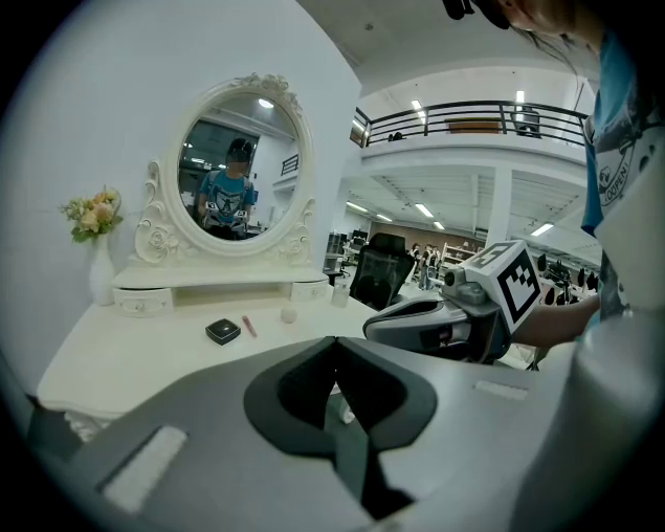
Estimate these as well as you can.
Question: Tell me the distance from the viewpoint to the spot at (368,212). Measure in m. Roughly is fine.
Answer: 4.5

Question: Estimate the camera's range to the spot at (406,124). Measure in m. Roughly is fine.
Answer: 2.3

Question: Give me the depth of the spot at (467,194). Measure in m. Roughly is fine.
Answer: 2.5

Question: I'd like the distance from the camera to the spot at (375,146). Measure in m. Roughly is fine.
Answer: 2.5

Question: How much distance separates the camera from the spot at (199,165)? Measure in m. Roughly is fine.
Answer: 0.4

